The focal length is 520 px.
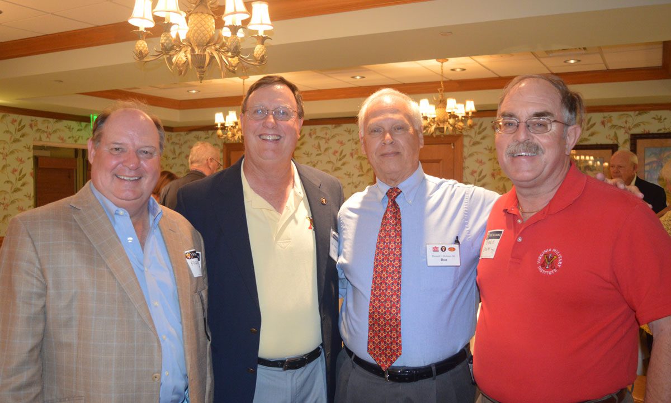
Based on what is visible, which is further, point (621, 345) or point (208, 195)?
point (208, 195)

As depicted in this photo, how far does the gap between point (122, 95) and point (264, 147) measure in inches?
329

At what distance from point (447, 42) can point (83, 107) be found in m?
7.04

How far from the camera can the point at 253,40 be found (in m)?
5.14

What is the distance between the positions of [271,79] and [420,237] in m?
0.98

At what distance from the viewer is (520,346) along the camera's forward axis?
67.9 inches

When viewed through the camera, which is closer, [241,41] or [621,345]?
[621,345]

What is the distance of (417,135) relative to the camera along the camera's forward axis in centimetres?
238

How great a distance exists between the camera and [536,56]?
669 centimetres

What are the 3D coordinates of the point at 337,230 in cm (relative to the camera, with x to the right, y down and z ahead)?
(1, 14, 247)

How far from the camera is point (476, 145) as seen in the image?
29.9 feet

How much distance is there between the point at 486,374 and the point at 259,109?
57.0 inches

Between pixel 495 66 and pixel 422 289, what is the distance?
19.6ft

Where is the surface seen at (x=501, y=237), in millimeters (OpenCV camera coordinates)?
(615, 135, 1917)

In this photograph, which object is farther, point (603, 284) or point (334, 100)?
point (334, 100)

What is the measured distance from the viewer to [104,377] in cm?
164

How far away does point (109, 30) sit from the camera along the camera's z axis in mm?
5738

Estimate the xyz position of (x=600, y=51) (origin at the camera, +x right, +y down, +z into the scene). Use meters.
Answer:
(3.31, -1.88, 6.46)

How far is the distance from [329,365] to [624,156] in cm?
549

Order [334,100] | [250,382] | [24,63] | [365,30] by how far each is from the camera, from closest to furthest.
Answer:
[250,382]
[365,30]
[24,63]
[334,100]

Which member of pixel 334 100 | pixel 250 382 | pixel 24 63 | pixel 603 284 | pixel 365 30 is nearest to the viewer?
pixel 603 284

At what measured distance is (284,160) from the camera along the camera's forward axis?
2.35 m

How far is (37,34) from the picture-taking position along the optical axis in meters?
6.04
